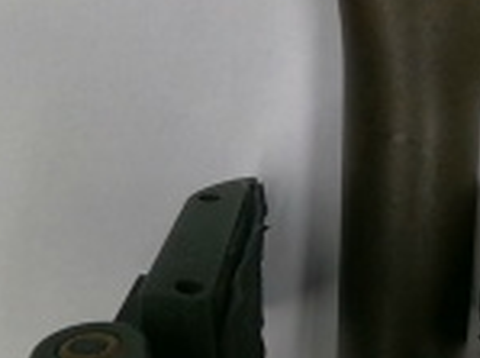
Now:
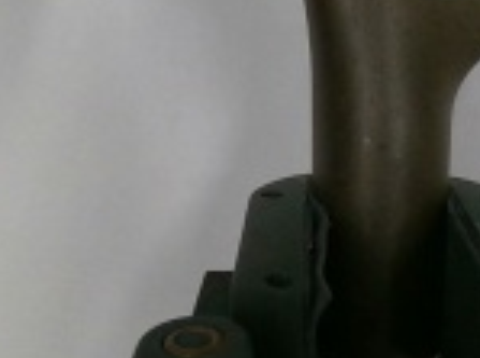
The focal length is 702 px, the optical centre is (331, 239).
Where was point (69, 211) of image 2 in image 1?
[12, 180]
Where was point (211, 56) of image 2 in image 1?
out of view
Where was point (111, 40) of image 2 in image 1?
out of view
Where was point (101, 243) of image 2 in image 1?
[55, 219]
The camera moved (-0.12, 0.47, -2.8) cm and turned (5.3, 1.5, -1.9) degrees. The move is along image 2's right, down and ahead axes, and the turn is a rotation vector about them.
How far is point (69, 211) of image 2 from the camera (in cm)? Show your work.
In image 1: (12, 180)
Lens distortion: small
Corrected for the turn = (12, 180) rotated by (-5.3, -1.5, 1.9) degrees = (-8, 234)
Parallax in x = -8 − 69 = -77 px
Pixels from centre = -8 − 331 = -339 px
Depth = (focal length × move right − pixels from centre × move ahead) / parallax = (702 × (-0.12) − (-339) × (-2.8)) / (-77) = (-84.24 − 949.2) / (-77) = -1033.44 / (-77) = 13.4 cm
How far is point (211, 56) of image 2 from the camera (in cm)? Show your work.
In image 1: out of view, so can't triangulate
Depth ≈ 12.9 cm
